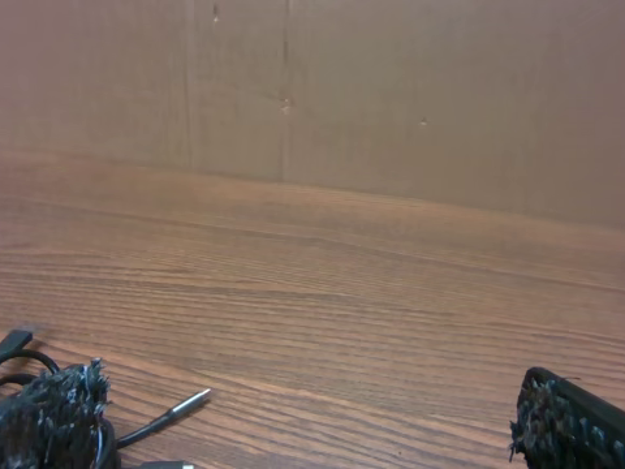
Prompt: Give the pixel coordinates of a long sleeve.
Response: no long sleeve visible

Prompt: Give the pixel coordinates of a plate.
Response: no plate in view

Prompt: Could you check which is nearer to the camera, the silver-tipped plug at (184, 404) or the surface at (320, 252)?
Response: the silver-tipped plug at (184, 404)

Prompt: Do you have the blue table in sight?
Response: no

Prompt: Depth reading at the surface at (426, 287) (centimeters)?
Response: approx. 42.7 cm

